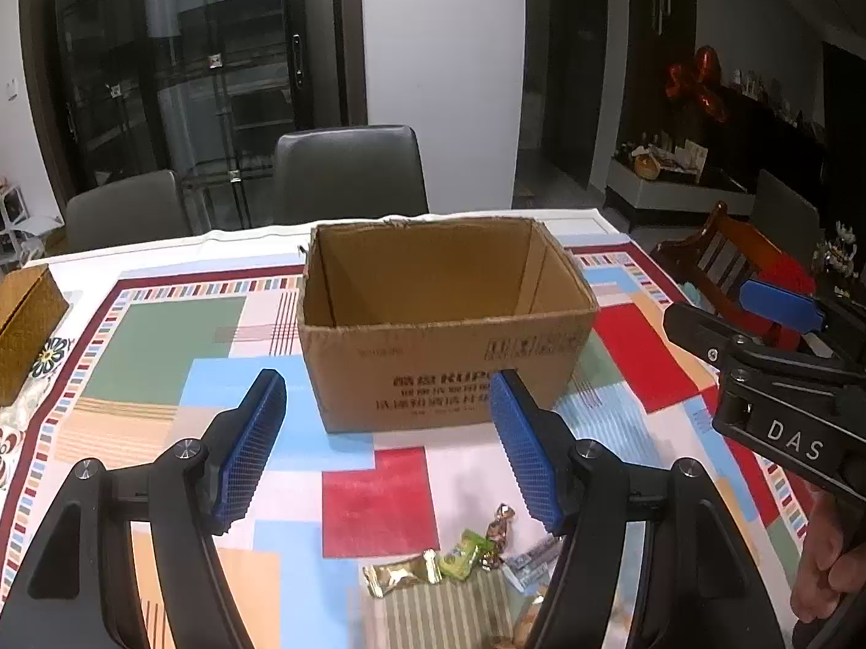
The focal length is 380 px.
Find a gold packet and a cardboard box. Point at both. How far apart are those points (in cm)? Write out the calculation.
Gold packet: pixel (383, 578), depth ≈ 22.1 cm
Cardboard box: pixel (410, 314), depth ≈ 43.3 cm
Offset in the image plane ≈ 19.2 cm
Depth offset = 43.3 − 22.1 = 21.2 cm
Distance = √(offset in the image plane² + depth offset²) = √(19.2² + 21.2²) = 28.6 cm
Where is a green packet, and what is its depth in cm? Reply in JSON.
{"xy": [461, 559], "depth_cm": 22.4}
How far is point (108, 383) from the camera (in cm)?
37.7
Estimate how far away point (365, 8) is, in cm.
102.6
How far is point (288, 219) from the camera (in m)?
0.913
